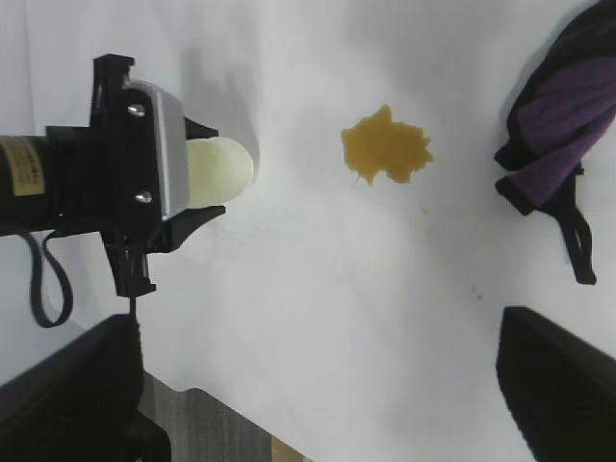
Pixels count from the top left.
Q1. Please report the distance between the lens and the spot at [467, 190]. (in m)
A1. roughly 0.300 m

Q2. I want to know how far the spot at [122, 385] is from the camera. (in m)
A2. roughly 0.110 m

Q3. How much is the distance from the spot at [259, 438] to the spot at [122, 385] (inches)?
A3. roughly 63.2 in

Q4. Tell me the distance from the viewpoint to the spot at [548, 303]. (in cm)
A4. roughly 27.6 cm

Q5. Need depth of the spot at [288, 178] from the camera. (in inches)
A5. roughly 15.7 in

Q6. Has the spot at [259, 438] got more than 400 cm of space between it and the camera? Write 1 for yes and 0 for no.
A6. 0

